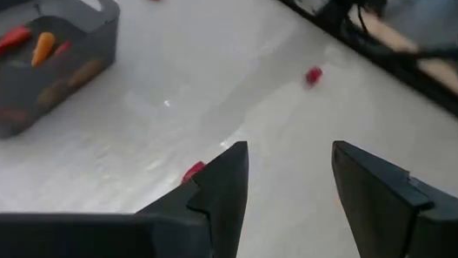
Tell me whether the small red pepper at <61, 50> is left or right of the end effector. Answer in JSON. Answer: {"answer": "left"}
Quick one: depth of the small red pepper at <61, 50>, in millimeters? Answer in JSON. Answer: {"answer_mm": 285}
